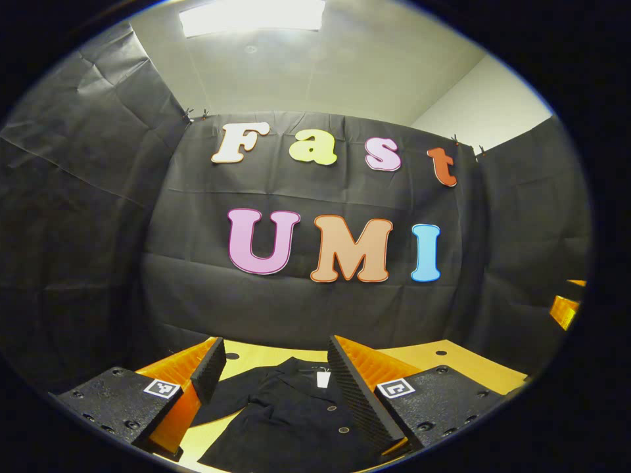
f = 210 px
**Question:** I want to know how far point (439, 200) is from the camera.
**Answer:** 86.0 centimetres

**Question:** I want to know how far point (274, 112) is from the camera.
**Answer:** 99.3 centimetres

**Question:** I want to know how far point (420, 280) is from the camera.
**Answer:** 80.0 centimetres

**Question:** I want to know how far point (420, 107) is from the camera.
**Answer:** 160.1 centimetres

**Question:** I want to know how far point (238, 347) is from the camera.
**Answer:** 63.4 centimetres

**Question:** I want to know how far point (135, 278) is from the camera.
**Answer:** 64.9 centimetres

